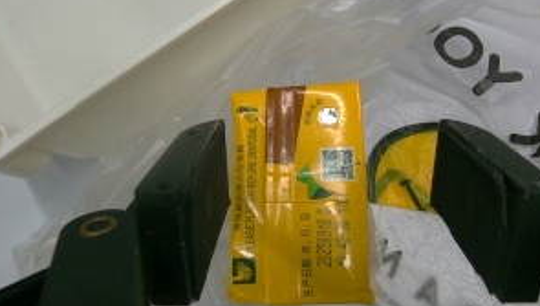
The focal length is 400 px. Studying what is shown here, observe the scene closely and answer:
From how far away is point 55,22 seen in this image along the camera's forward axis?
27.4cm

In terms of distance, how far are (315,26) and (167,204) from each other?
0.115m

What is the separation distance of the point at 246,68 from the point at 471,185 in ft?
0.385

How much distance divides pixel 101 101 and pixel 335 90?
105mm

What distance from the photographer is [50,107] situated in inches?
10.17

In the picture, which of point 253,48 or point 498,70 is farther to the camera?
point 498,70

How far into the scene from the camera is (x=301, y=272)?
10.7 cm

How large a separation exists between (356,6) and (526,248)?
4.66 inches

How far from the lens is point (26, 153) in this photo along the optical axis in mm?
169

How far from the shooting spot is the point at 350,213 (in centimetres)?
10.7

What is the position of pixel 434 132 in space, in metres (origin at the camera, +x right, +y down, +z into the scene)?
(0.092, -0.011, 0.213)

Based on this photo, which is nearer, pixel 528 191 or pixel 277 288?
pixel 528 191

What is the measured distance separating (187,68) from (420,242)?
0.145m

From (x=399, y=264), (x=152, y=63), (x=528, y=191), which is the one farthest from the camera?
(x=399, y=264)

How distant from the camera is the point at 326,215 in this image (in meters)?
0.107

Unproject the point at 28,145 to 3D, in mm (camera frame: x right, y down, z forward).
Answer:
(-95, -3, 167)

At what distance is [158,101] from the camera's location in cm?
20.0

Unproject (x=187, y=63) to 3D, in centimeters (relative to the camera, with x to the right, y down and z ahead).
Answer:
(-3.8, -4.2, 18.8)

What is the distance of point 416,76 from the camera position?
223mm

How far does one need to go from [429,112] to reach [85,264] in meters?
0.198

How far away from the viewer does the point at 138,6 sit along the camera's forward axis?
266mm

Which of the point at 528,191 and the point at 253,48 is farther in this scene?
the point at 253,48

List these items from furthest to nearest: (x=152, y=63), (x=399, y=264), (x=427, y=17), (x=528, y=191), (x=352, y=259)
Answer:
(x=399, y=264) → (x=152, y=63) → (x=427, y=17) → (x=352, y=259) → (x=528, y=191)
